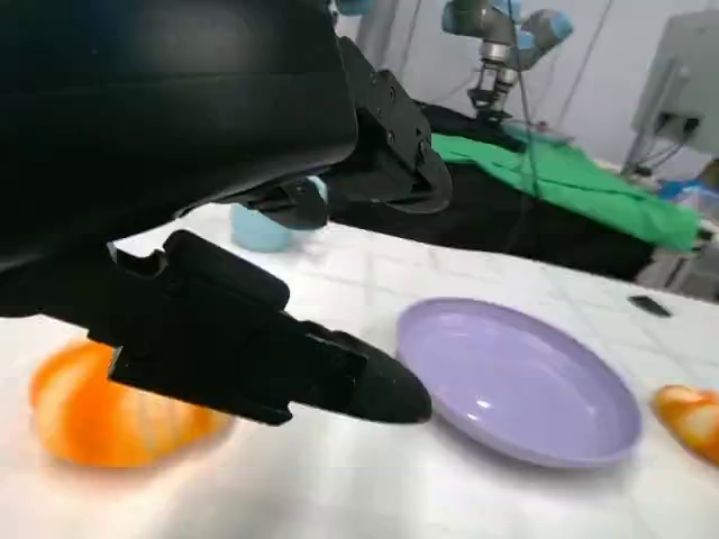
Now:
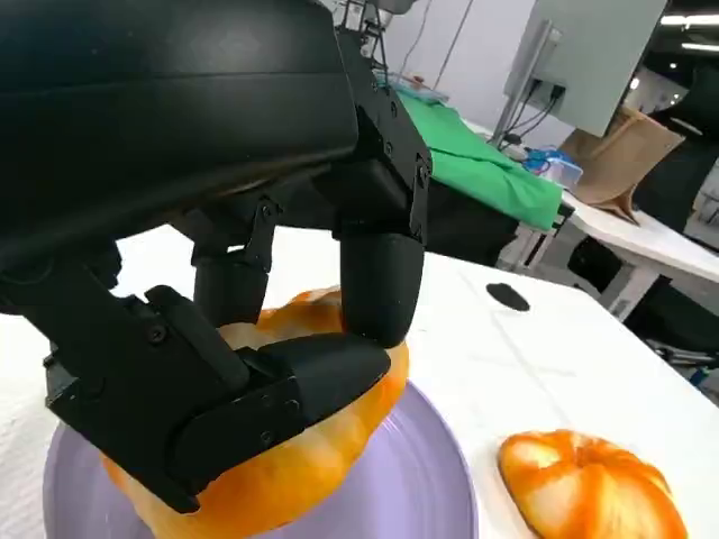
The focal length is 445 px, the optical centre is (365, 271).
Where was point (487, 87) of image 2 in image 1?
[611, 124]
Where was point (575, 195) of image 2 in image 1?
[714, 221]
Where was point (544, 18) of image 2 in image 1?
[671, 57]
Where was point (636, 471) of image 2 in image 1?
out of view
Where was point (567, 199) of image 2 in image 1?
[706, 224]
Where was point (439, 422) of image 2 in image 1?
[605, 367]
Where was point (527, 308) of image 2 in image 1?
[669, 315]
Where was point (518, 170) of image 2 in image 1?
[652, 199]
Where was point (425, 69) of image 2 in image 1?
[548, 113]
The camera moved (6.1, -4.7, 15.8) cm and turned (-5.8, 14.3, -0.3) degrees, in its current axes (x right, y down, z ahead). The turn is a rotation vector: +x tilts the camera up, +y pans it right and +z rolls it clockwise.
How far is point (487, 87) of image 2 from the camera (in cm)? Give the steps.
Match in image 1: (611, 124)
Lens distortion: small
With the camera's turn undone = (611, 124) rotated by (5.8, -14.3, 0.3) degrees = (488, 90)
Parallax in y = 90 − 87 = 3 px, too small to triangulate
Depth by eye ≈ 201.0 cm
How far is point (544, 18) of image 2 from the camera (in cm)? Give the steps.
Match in image 1: (671, 57)
Lens distortion: small
With the camera's turn undone = (671, 57) rotated by (5.8, -14.3, 0.3) degrees = (541, 32)
Parallax in y = 32 − 18 = 14 px
Pixels from centre = 32 − 271 = -239 px
Depth = (focal length × move down − pixels from centre × move ahead) ÷ parallax = (445 × (-4.7) − (-239) × 15.8) ÷ 14 = (-2091.5 − (-3776.2)) ÷ 14 = 1684.7 ÷ 14 = 120.3 cm
